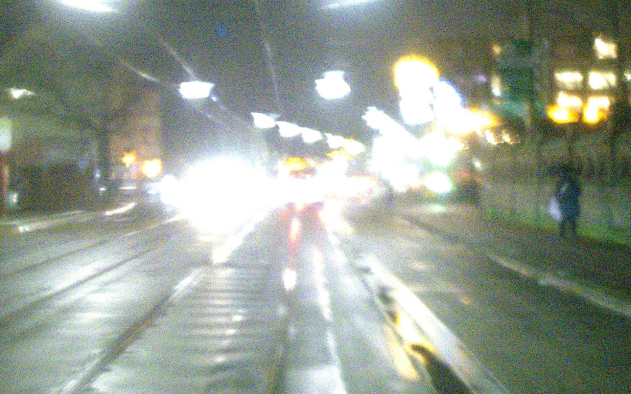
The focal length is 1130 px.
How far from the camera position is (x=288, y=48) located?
3537 cm

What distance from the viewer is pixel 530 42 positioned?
3227 centimetres

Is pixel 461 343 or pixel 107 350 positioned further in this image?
pixel 461 343

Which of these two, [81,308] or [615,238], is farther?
[615,238]

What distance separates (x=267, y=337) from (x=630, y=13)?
74.4 feet

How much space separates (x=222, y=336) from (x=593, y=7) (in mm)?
22164

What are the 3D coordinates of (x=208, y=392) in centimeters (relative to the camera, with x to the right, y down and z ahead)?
(-77, 146, 827)

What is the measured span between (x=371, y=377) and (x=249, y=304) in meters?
5.53

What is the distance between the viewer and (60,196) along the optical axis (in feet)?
201

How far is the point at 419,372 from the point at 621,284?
25.5ft

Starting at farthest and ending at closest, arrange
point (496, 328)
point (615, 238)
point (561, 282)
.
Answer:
1. point (615, 238)
2. point (561, 282)
3. point (496, 328)

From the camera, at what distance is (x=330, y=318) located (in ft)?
41.4

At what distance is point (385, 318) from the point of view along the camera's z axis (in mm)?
12735

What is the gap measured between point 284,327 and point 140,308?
2.25 m

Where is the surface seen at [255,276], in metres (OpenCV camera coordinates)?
(-0.91, 1.32, 17.86)

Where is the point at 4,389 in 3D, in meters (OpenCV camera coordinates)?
(-2.26, 1.43, 8.22)

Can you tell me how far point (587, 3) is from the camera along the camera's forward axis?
2944 cm

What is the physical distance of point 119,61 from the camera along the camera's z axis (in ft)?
179

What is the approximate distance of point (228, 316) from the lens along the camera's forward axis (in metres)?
12.6

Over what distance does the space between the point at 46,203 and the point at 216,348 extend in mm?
50072

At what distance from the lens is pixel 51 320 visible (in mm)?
12276

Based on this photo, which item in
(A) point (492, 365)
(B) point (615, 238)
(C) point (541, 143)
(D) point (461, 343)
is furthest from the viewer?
(C) point (541, 143)

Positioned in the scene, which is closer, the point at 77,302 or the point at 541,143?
the point at 77,302
